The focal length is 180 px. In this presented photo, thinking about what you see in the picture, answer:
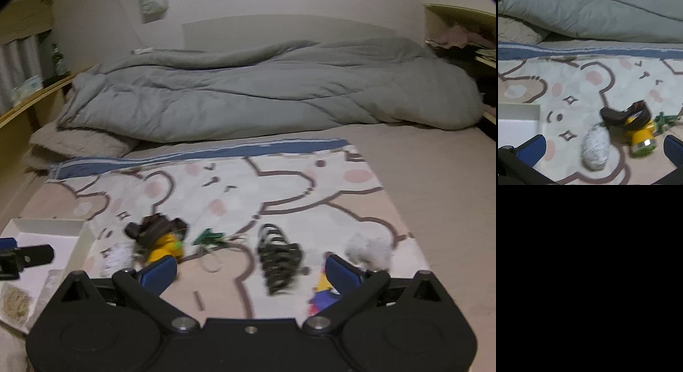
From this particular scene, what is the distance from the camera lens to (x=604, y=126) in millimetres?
385

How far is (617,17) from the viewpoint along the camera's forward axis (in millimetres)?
658

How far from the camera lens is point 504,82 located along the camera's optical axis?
1.548 feet

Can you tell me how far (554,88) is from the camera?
46.7 centimetres

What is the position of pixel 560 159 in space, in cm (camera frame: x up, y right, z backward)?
(-12.8, -6.0, -32.6)

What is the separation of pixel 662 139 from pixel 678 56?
36.2 centimetres

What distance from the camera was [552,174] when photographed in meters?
0.30

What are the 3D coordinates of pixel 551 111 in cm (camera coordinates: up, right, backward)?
(-4.4, -9.4, -41.9)

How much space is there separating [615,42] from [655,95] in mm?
325

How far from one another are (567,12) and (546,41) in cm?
15.3

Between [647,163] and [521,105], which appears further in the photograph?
[521,105]

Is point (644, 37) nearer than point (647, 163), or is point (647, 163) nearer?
point (647, 163)

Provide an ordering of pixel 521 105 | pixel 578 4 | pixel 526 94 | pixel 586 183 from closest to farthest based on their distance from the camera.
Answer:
1. pixel 586 183
2. pixel 521 105
3. pixel 526 94
4. pixel 578 4

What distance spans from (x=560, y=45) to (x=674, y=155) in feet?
2.05

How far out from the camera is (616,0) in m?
0.69

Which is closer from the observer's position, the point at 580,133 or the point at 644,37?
the point at 580,133

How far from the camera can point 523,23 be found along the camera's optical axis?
61.2 centimetres

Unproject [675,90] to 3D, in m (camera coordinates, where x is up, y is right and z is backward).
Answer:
(0.006, 0.238, -0.463)

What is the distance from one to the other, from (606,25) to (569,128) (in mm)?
443

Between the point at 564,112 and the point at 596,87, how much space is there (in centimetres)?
10.7

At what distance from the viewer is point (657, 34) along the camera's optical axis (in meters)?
0.67

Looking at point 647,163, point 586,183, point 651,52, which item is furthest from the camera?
point 651,52

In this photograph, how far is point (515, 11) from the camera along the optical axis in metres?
0.56
